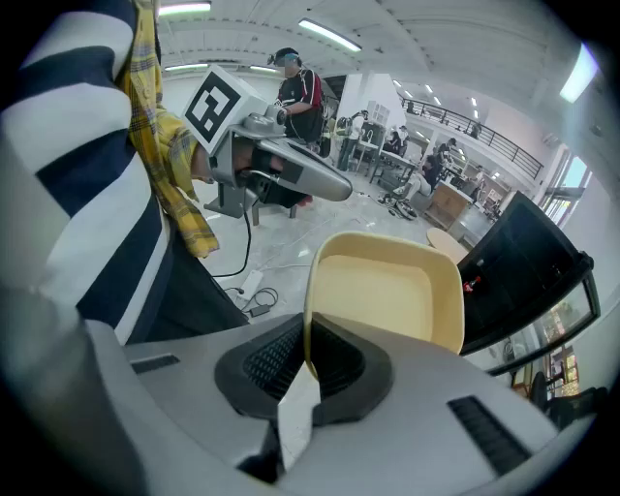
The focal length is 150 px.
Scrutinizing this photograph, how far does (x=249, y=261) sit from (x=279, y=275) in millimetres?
272

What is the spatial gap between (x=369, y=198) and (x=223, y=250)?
2418mm

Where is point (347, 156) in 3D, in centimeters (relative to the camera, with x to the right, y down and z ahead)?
(89.4, -220.0, 321.6)

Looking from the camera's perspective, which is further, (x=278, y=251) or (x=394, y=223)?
(x=394, y=223)

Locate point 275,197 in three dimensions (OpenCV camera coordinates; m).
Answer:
(-0.046, -0.064, 0.183)

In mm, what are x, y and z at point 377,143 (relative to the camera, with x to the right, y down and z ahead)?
(1714, -2637, 3142)

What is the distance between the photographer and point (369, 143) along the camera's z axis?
10.059ft

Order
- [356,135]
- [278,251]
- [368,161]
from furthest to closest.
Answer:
[368,161] → [356,135] → [278,251]

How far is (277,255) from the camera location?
3.917ft

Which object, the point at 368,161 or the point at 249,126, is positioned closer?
the point at 249,126

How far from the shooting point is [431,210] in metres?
2.39

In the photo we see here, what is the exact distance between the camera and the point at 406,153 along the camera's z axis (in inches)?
106.61

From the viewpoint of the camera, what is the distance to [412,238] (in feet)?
5.91

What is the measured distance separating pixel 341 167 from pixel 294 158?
3878 mm

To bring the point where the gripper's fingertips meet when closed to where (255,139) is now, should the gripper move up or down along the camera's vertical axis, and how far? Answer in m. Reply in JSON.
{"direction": "up", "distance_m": 0.152}

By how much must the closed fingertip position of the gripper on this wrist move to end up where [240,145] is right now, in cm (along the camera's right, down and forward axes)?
(-6.0, -14.9, 1.0)

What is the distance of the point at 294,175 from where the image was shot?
132 millimetres

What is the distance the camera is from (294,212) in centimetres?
156.7

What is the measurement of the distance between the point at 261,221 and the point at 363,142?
3257 millimetres

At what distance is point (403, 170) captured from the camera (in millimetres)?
2754

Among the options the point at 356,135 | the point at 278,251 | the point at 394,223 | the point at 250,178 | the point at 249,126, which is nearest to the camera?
the point at 249,126

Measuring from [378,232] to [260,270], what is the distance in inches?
56.87

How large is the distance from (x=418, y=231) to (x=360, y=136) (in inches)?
102.89

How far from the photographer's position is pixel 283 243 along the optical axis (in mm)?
1300

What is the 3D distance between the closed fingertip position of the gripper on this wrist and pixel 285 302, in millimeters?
895

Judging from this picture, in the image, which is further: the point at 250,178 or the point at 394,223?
the point at 394,223

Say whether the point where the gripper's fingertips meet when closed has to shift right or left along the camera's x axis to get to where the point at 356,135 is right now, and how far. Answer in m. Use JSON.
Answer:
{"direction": "right", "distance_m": 1.051}
